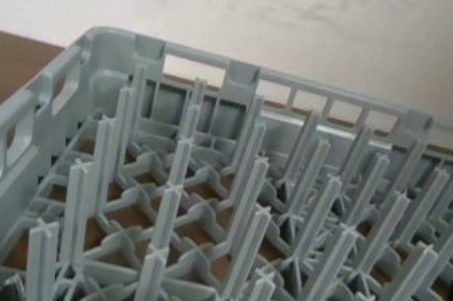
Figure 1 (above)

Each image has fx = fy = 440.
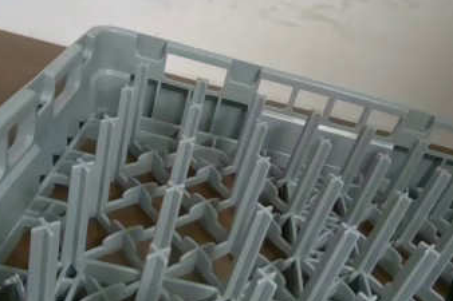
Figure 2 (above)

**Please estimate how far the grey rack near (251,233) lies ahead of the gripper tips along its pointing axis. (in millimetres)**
around 140 mm

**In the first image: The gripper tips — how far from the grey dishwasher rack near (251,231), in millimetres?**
around 165 mm

